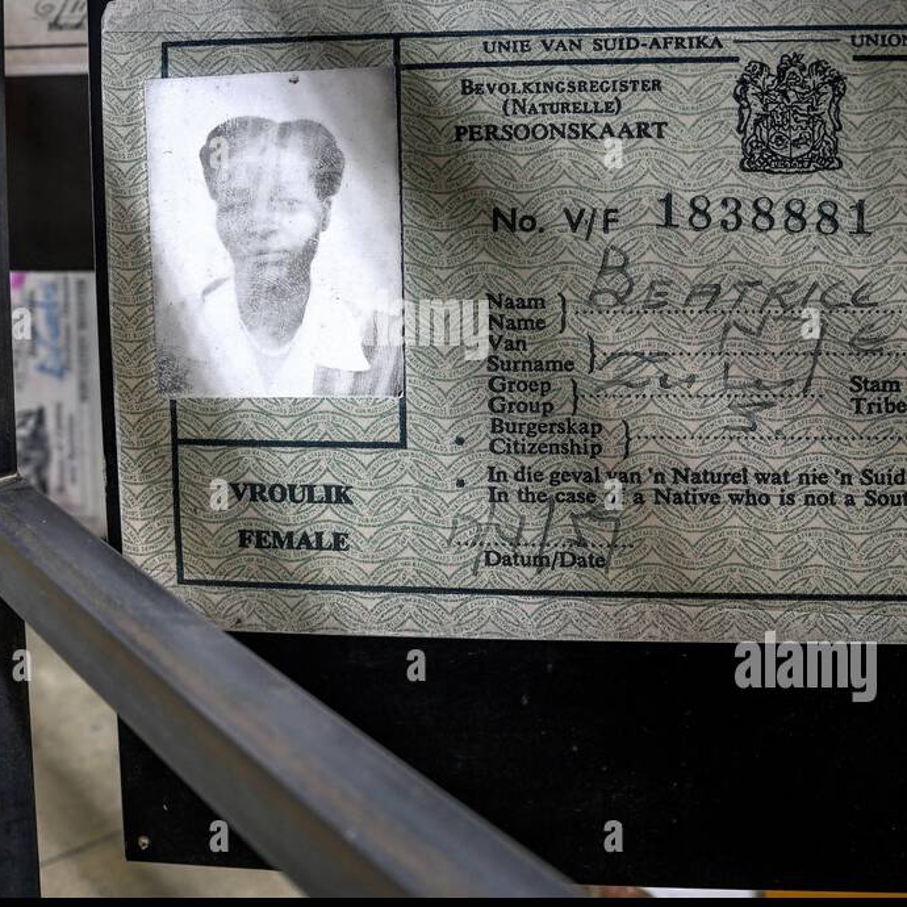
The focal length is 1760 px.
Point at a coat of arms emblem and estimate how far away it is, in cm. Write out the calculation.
Location: (789, 116)
Edges: (784, 171), (795, 53)
Apparent size = √((795 - 784)² + (171 - 53)²) = 119 px
True size ≈ 6.4 cm
Depth = focal length · true size / apparent size = 1760 · 6.4 / 119 = 94.7 cm
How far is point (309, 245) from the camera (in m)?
0.996
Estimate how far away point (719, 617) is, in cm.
98.7
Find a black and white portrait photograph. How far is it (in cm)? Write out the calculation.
Location: (275, 232)
Edges: (271, 75), (279, 393)
Apparent size = √((279 - 271)² + (393 - 75)²) = 318 px
True size ≈ 18.0 cm
Depth = focal length · true size / apparent size = 1760 · 18.0 / 318 = 99.6 cm
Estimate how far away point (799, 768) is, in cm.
99.8
